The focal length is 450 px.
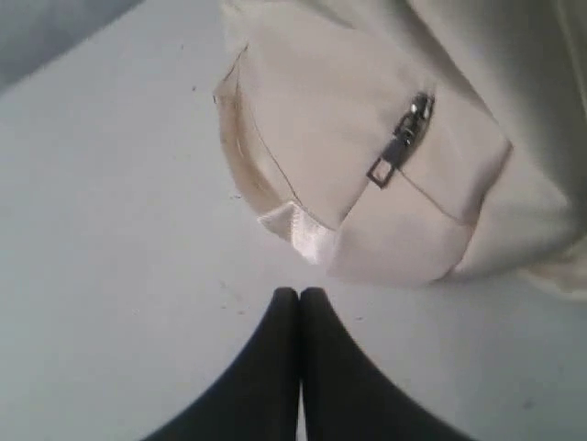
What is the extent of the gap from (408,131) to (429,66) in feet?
0.19

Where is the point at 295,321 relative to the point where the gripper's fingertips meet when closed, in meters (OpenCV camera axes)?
(-0.001, -0.006, -0.023)

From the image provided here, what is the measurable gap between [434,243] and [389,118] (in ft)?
0.18

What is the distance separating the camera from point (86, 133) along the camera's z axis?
0.47 meters

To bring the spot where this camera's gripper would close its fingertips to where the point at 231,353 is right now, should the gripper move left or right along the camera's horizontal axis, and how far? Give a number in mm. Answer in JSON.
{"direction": "left", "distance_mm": 34}

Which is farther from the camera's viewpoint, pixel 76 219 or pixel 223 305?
pixel 76 219

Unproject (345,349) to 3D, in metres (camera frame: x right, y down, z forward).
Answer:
(0.010, 0.028, 0.085)

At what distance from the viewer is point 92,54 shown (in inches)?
23.90

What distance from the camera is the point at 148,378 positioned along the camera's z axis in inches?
10.01

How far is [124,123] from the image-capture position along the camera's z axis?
1.477 feet

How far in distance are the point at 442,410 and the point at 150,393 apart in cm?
15.3

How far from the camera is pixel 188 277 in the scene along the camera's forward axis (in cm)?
28.9

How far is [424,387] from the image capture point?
0.628 feet

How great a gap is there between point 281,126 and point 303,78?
0.03 meters

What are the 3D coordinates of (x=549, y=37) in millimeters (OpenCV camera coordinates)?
(65, -41, 115)

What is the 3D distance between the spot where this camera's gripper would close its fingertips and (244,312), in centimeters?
14.2

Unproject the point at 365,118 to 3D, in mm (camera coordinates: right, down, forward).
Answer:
(33, -36, 201)

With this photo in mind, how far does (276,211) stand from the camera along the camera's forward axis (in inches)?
9.64

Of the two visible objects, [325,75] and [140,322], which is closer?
[325,75]

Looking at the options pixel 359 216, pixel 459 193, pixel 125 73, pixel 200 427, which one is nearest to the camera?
pixel 200 427

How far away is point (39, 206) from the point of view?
42.3cm

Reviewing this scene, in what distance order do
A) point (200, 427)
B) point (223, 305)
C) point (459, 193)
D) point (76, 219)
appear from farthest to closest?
point (76, 219)
point (223, 305)
point (459, 193)
point (200, 427)

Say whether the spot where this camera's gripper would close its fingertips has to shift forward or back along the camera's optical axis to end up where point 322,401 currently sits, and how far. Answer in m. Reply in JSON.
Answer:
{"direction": "back", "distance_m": 0.051}

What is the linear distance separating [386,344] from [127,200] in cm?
24.7

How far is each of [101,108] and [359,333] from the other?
1.308 ft

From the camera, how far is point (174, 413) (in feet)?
0.77

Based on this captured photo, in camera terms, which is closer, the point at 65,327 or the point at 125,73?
the point at 65,327
